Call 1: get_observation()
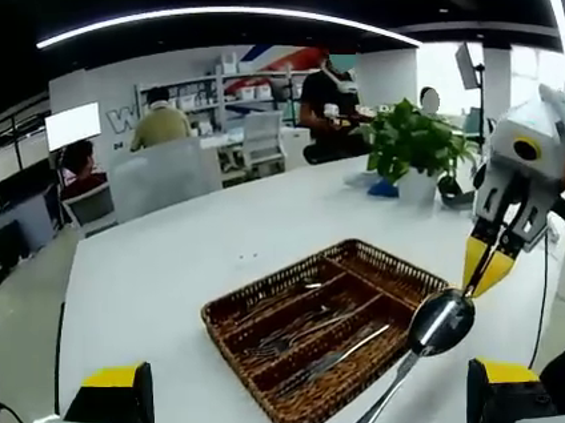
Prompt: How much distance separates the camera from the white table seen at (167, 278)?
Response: The white table seen at (167, 278) sits about 600 mm away.

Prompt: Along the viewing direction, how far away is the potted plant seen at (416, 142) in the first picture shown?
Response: Maybe 725 mm.

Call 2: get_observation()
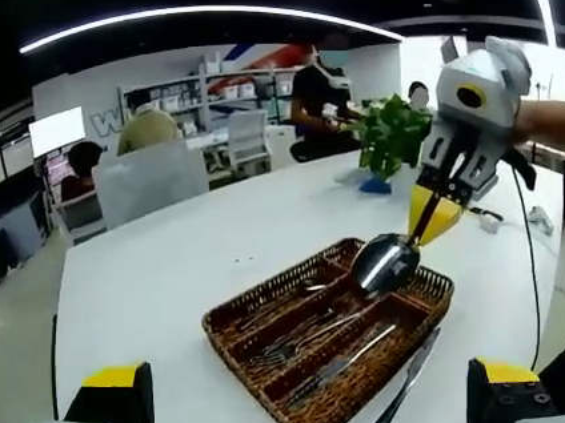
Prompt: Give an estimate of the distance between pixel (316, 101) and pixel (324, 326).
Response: Approximately 1456 mm.

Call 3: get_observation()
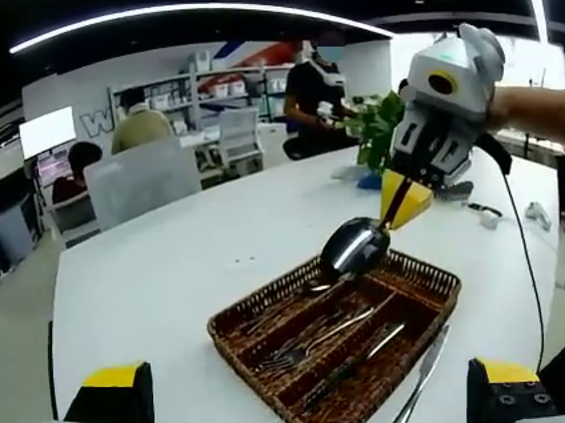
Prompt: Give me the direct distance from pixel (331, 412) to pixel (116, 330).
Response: Best guess: 414 mm.

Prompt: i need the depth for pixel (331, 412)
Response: Close to 272 mm.

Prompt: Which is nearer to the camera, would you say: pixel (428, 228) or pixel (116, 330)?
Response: pixel (116, 330)

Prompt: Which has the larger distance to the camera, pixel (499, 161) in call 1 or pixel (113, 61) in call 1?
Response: It would be pixel (113, 61) in call 1.

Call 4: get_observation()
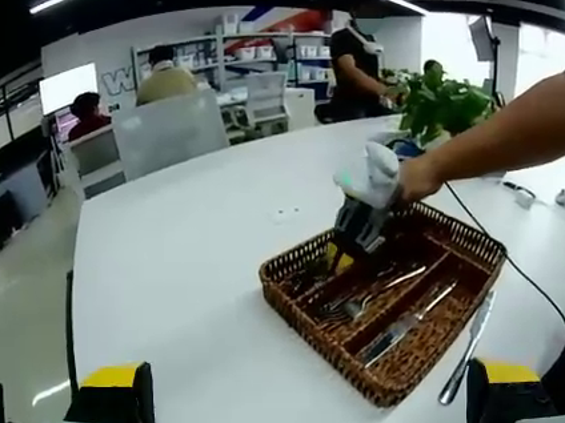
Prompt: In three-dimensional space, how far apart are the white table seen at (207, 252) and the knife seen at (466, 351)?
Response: It comes to 458 mm.

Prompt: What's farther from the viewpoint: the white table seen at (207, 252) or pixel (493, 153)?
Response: The white table seen at (207, 252) sits farther back.

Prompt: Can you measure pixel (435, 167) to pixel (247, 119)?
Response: Around 2565 mm, point to point.

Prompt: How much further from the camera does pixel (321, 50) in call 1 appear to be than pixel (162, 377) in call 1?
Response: Just about 4998 mm.

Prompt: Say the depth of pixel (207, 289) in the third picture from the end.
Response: 546 mm.

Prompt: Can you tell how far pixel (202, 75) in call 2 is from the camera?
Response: It's roughly 4347 mm from the lens.

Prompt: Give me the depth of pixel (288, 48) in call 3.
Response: Around 5237 mm.

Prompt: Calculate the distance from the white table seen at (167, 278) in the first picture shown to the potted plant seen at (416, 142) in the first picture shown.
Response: ~746 mm

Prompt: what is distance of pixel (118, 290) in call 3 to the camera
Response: 558 mm from the camera.

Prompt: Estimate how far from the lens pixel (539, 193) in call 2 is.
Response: Estimated at 850 mm.

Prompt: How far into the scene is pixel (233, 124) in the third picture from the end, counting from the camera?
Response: That's 2647 mm.

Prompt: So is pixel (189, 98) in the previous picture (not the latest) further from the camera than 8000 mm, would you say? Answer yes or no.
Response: no

